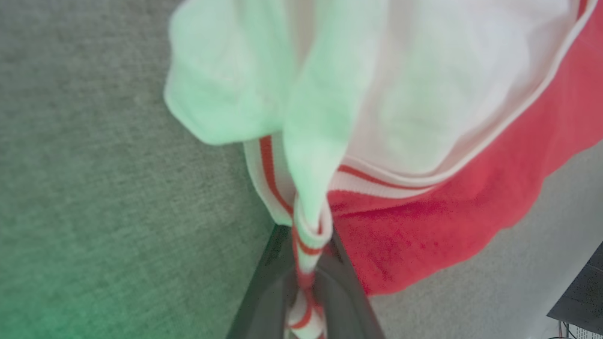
What's the straight distance from the spot at pixel (149, 272) over to the spot at pixel (48, 241)?
A) 21 millimeters B) 43 millimeters
Answer:
A
How far off is the spot at pixel (220, 235) from whoever took this picture?
A) 78 millimeters B) 128 millimeters
Answer:
A
What depth would a depth sensor at the camera report for the spot at pixel (121, 260)?
A) 68 millimeters B) 49 millimeters C) 35 millimeters D) 95 millimeters
Answer:
A
Length of the straight line joining the spot at pixel (121, 260) and the spot at pixel (122, 17)?
A) 54 millimeters B) 96 millimeters
Answer:
A
From this vantage point, how far off is the spot at pixel (122, 17)?
A) 63 millimeters B) 127 millimeters C) 31 millimeters D) 15 millimeters
Answer:
A
How far does the camera sit from the spot at pixel (163, 72)?
A) 98 millimeters B) 144 millimeters C) 211 millimeters D) 67 millimeters
Answer:
D
What's the depth to the spot at pixel (219, 234)?
A) 123 millimeters B) 78 millimeters
Answer:
B
